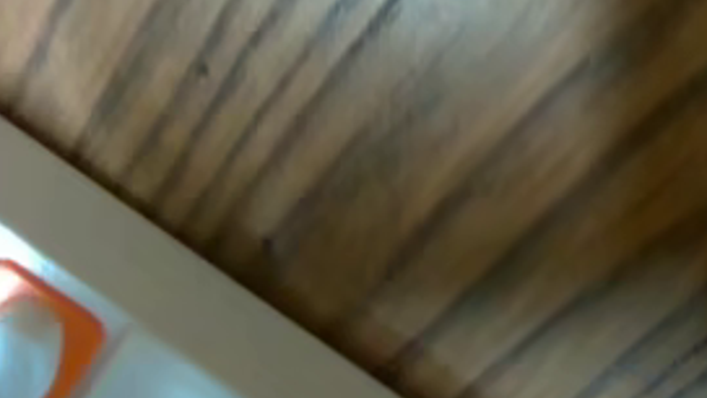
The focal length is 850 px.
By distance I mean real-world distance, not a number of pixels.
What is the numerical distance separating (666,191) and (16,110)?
0.081 metres

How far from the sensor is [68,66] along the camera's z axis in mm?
107

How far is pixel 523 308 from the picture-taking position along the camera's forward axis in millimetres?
105

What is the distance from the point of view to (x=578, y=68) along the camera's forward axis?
0.091 m

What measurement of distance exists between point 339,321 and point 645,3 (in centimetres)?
5.6

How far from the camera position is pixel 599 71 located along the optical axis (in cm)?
9.1

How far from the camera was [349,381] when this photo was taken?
0.110 meters

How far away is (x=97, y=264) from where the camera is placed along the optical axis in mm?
101

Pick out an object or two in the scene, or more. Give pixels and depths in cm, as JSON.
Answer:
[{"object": "orange switch", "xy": [9, 347], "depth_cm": 9.8}]

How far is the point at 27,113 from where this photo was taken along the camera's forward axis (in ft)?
0.364

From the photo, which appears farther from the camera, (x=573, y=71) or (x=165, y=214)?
(x=165, y=214)

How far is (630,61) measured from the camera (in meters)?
0.089

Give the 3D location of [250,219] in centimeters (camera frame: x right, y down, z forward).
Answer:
(-1.3, 0.3, 10.9)

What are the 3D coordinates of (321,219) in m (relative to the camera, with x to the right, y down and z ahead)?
(-0.004, 0.003, 0.107)

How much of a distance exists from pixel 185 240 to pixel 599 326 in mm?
54
